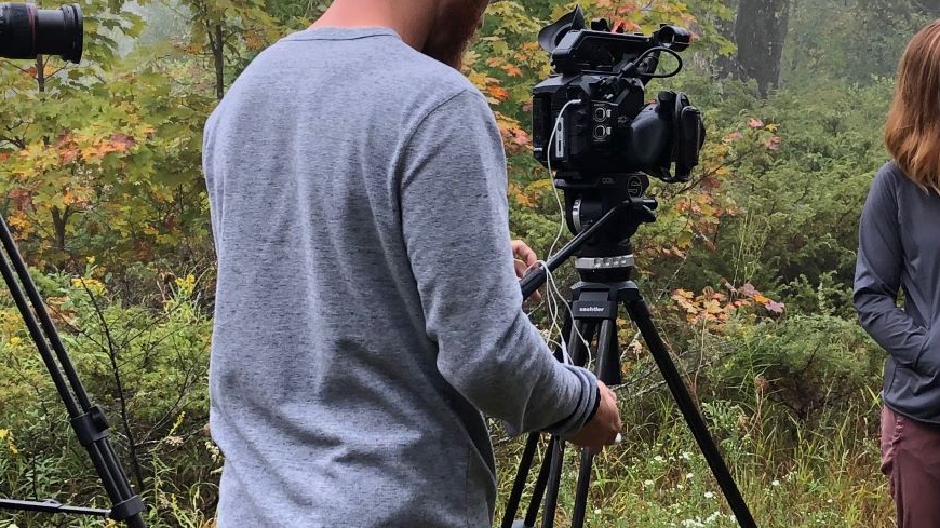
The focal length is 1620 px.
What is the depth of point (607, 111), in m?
2.533
